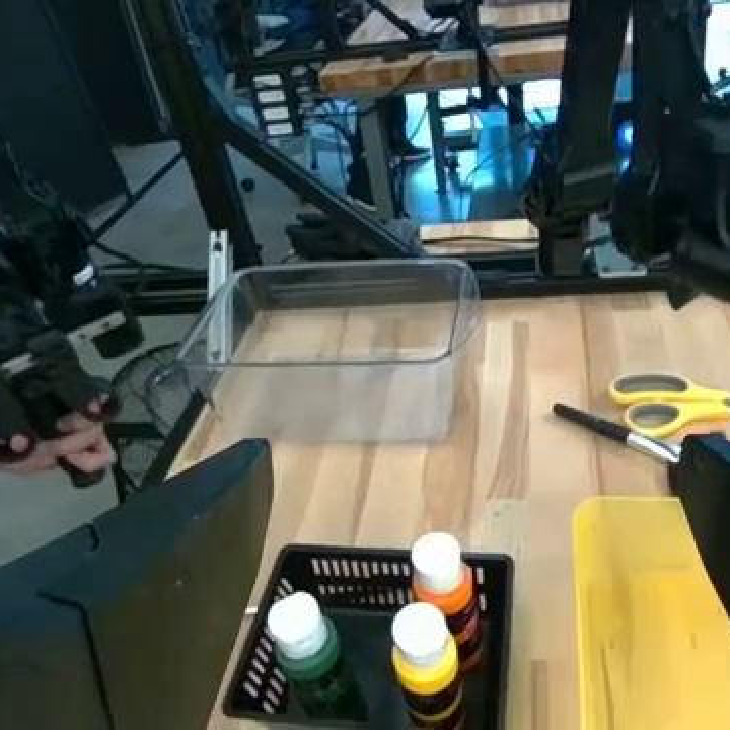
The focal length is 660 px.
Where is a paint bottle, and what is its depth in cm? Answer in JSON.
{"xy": [426, 670], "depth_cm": 33.3}
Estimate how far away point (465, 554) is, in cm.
41.4
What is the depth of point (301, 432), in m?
0.588
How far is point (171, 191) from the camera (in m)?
3.429
